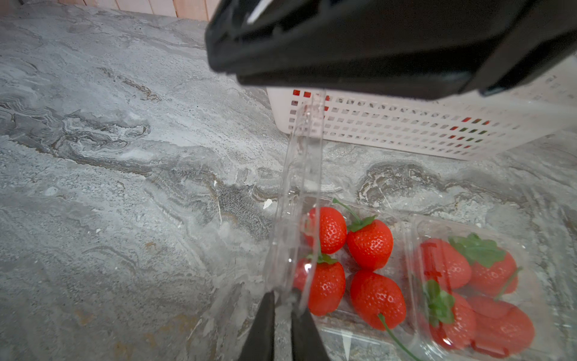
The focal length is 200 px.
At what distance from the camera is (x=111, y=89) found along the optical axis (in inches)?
11.09

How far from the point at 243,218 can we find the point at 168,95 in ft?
0.691

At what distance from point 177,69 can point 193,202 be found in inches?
9.04

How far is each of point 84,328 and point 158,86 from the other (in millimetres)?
276

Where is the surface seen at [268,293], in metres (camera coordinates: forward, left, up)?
(0.092, 0.007, -0.046)

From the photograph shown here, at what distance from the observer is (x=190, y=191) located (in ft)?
0.699

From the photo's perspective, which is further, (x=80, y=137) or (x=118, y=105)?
(x=118, y=105)

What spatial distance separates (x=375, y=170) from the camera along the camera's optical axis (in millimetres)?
250

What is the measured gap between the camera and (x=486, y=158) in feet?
0.910

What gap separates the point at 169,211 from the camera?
20.1 cm

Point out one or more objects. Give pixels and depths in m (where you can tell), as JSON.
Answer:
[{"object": "container lid", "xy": [303, 175]}, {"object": "basket", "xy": [390, 125], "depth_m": 0.220}, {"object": "strawberries", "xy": [369, 243], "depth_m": 0.164}, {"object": "table", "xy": [125, 188], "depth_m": 0.209}]

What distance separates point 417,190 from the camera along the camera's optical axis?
0.240 metres

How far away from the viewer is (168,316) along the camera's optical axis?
0.158 meters

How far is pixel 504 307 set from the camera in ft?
0.493

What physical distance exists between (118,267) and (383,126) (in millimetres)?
285

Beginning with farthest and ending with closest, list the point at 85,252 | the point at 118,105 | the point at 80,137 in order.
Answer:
the point at 118,105
the point at 80,137
the point at 85,252

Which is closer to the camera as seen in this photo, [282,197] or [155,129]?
[282,197]

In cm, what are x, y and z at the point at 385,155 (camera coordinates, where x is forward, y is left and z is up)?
(26.5, -13.4, 3.6)
